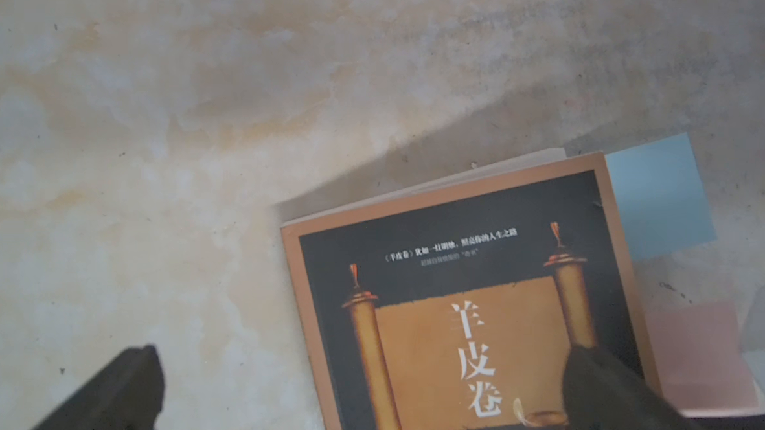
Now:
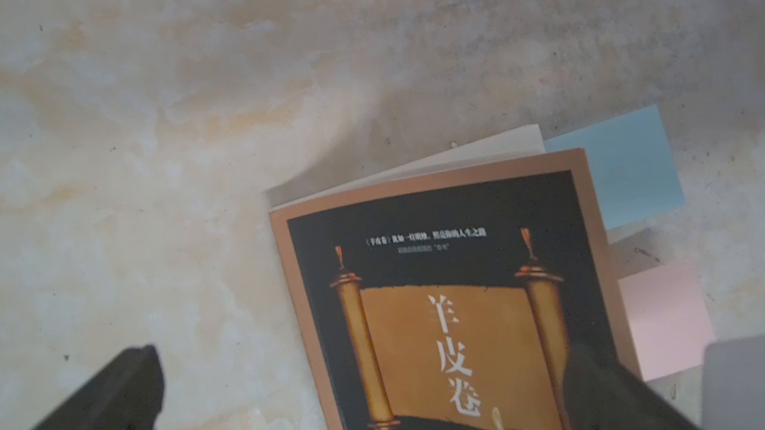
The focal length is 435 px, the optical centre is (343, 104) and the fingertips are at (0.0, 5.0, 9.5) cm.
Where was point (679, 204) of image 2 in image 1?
[708, 239]
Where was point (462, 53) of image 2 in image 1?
[484, 71]
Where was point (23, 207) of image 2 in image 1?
[27, 210]
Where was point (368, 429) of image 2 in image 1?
out of view
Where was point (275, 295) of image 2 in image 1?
[283, 315]
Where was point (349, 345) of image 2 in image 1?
[360, 369]
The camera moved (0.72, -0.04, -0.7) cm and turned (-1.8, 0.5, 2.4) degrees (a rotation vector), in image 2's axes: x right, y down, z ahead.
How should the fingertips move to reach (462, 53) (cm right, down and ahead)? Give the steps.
In image 1: (484, 71)
Lens distortion: small, but non-square pixels can throw off triangulation
Depth by eye ≈ 23.3 cm
Right of the camera ≈ 6.3 cm
Down from the camera ≈ -2.5 cm
From the fingertips = (right, down, depth) - fingertips = (6.3, -2.5, 23.3) - (0.0, 5.0, 9.5) = (6.3, -7.5, 13.8) cm
Between the fingers? no
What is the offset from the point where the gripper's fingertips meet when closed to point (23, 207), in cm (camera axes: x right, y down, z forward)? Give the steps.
In image 1: (27, 210)
Lens distortion: small
Without the rotation = (27, 210) rotated by (1.8, -0.5, -2.4) degrees = (28, 209)
Shift in x = 28 - 23 = 5 px, too small to triangulate
Depth by eye ≈ 21.0 cm
Right of the camera ≈ -15.5 cm
Down from the camera ≈ 4.7 cm
From the fingertips = (right, down, depth) - fingertips = (-15.5, 4.7, 21.0) - (0.0, 5.0, 9.5) = (-15.5, -0.3, 11.5) cm
Between the fingers? no
